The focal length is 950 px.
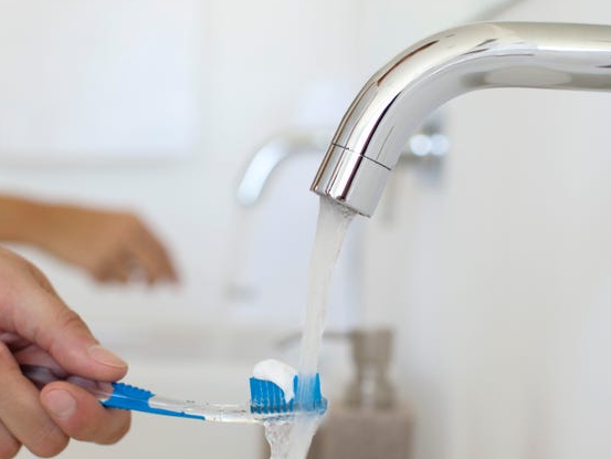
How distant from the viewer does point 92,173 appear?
134 cm

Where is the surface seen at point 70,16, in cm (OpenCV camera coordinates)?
(-33, -30, 132)

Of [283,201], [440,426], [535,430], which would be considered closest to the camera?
[535,430]

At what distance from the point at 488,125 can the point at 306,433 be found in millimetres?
354

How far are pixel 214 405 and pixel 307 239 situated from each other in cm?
94

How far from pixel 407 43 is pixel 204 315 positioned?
0.56 m

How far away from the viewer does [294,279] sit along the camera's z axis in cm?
131

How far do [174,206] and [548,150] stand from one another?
0.86 metres

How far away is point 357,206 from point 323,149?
49 centimetres

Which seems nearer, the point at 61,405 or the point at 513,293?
the point at 61,405

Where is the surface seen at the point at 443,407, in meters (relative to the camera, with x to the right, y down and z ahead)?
(0.11, 0.14, 0.75)

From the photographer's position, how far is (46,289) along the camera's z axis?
422 mm

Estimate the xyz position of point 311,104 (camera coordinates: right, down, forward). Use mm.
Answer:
(7, -172, 1317)

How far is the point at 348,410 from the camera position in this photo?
69 centimetres

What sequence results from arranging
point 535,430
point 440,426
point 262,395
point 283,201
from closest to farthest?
1. point 262,395
2. point 535,430
3. point 440,426
4. point 283,201

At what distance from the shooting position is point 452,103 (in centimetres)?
76

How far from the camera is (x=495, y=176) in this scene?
2.09 feet

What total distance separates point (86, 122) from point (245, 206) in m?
0.71

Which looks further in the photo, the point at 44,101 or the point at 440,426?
the point at 44,101

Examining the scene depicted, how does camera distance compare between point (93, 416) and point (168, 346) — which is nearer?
point (93, 416)

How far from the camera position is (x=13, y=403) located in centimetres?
39

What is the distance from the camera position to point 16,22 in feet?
4.32

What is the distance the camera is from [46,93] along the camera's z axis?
1.32 m
